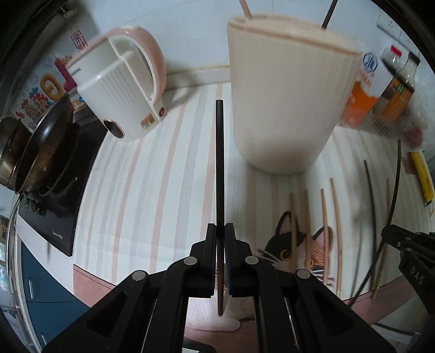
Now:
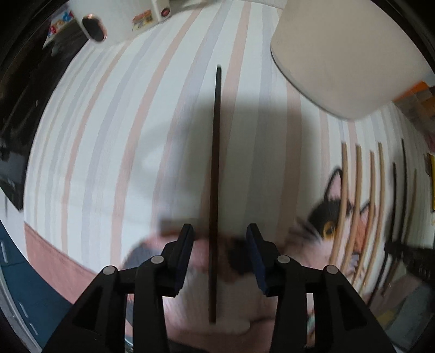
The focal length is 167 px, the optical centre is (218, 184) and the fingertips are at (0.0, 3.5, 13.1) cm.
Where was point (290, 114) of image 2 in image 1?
[249, 186]
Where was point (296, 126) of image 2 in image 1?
[252, 195]
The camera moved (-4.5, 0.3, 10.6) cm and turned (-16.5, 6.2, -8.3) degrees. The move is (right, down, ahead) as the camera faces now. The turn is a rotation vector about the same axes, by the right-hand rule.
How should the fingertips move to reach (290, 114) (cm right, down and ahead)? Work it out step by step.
In image 1: (249, 186)
Lens distortion: too large to triangulate
Depth ~ 13.7 cm
Right of the camera ~ 6.8 cm
Down from the camera ~ -6.7 cm
From the fingertips = (right, down, depth) - fingertips = (6.8, -6.7, 13.7) - (0.0, 3.5, 13.1) = (6.8, -10.2, 0.6) cm
Between the fingers? no
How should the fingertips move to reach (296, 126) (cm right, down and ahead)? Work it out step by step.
In image 1: (252, 195)
Lens distortion: too large to triangulate
Depth ~ 13.6 cm
Right of the camera ~ 7.2 cm
Down from the camera ~ -5.4 cm
From the fingertips = (right, down, depth) - fingertips = (7.2, -5.4, 13.6) - (0.0, 3.5, 13.1) = (7.2, -8.9, 0.5) cm
Between the fingers? no
